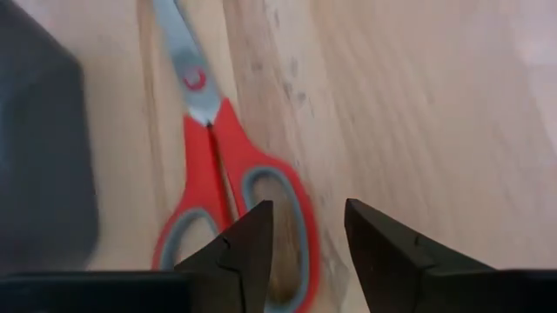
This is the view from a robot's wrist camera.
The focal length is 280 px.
What's the z-distance of the spot at (12, 216) from the camera in cm? Leave out the unit.
=> 12.6
The spot at (84, 63) and the spot at (331, 276): which of them is farther from the lens?
=> spot at (84, 63)
Can you tell how far the spot at (57, 101) is from the camera in cm? Leave out the unit.
=> 13.9
What is the depth value of the spot at (337, 68) in cm? Leave out the unit.
=> 13.9
does the camera sit more than 26 centimetres from the spot at (213, 76)
=> no
